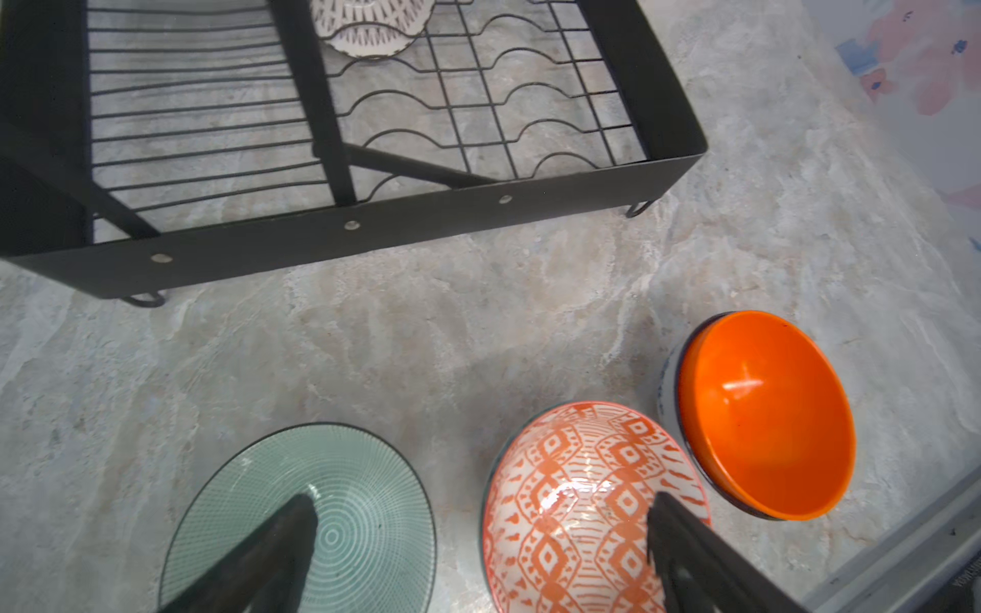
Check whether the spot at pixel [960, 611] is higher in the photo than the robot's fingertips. No.
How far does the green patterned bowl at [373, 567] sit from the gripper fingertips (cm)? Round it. Roughly 14 cm.
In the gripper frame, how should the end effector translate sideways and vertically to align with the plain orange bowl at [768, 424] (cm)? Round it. Aligning the claw with the plain orange bowl at [768, 424] in the gripper's own frame takes 20 cm to the right and 8 cm down.
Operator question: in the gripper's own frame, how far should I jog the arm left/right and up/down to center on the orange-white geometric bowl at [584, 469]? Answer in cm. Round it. The gripper should go 7 cm to the right and 9 cm down.
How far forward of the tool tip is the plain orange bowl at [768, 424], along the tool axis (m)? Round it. Estimated 0.11 m.
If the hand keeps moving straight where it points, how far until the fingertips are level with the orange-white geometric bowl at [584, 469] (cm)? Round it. Approximately 9 cm.
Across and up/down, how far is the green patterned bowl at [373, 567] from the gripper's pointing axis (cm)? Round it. To line the gripper up with the green patterned bowl at [373, 567] in its own frame, it should move 6 cm to the left and 11 cm down.
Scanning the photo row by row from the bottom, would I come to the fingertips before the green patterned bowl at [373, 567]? No.
